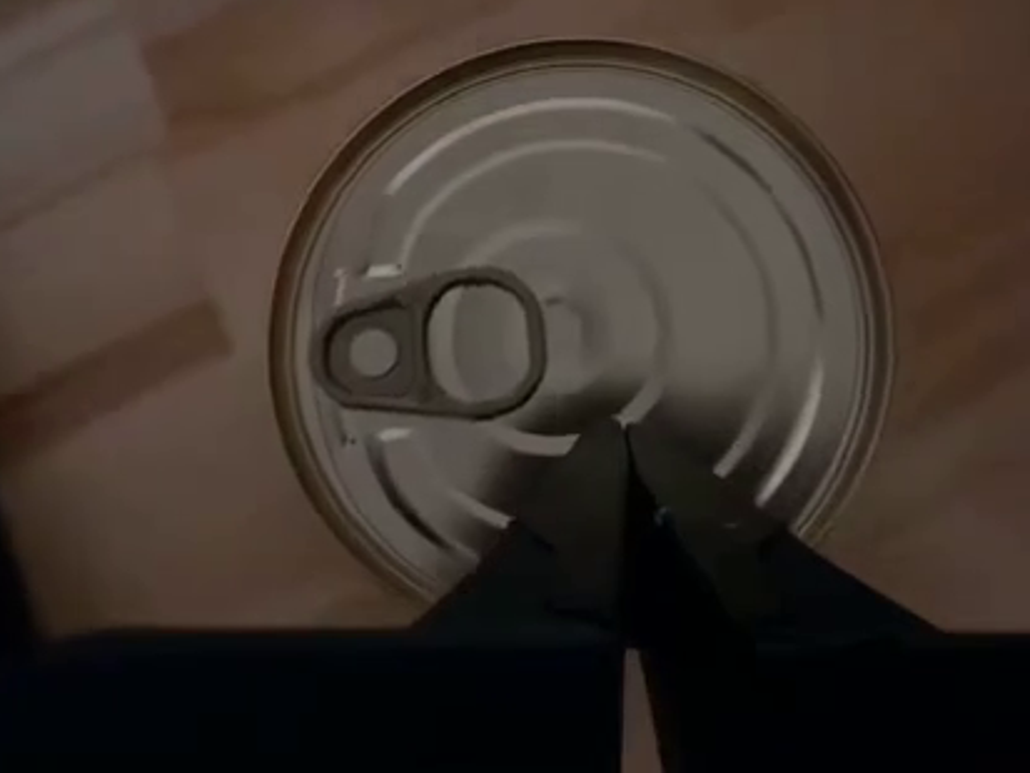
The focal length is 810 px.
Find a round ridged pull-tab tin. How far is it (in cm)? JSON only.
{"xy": [587, 165], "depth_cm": 12.2}
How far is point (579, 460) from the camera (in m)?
0.094
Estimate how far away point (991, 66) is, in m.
0.148
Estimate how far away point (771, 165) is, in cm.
12.2
